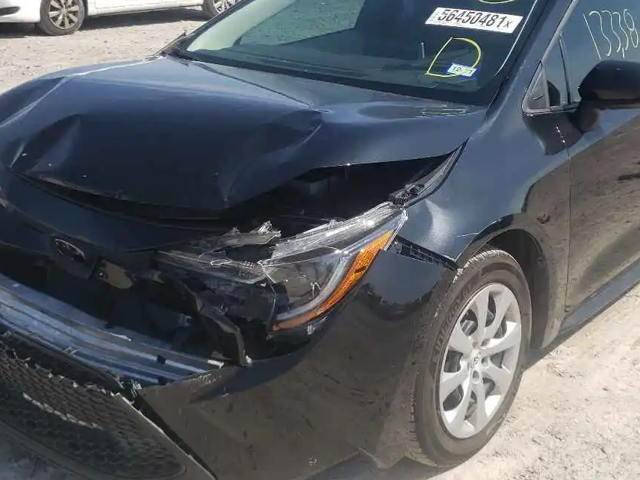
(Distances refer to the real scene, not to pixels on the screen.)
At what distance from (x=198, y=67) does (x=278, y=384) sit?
5.58 ft

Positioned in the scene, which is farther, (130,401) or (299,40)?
(299,40)

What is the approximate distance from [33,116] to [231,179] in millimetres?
883

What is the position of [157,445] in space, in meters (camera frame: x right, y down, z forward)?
(-0.44, 0.56, 2.67)

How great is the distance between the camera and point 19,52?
1109cm

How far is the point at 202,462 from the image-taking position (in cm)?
267

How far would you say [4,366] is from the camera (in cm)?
296

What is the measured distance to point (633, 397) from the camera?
383 centimetres

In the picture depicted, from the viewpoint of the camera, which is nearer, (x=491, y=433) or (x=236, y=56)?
(x=491, y=433)

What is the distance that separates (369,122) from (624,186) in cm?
140

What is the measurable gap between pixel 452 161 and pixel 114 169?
1042 millimetres

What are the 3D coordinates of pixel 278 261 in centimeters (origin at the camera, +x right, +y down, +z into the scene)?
(-11, 6, 266)

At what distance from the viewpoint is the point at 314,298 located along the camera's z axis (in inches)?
105

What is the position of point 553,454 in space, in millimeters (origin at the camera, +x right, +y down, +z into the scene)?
(828, 760, 3433)

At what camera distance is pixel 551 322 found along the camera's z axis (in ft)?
11.8

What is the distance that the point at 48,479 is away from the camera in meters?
3.19

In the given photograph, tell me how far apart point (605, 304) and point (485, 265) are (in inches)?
43.7

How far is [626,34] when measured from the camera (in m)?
4.02

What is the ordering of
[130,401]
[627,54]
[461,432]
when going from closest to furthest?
[130,401] < [461,432] < [627,54]

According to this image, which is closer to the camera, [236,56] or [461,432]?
[461,432]

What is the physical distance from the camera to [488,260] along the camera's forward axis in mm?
3078

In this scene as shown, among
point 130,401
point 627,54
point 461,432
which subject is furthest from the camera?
point 627,54

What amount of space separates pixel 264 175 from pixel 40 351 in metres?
0.83
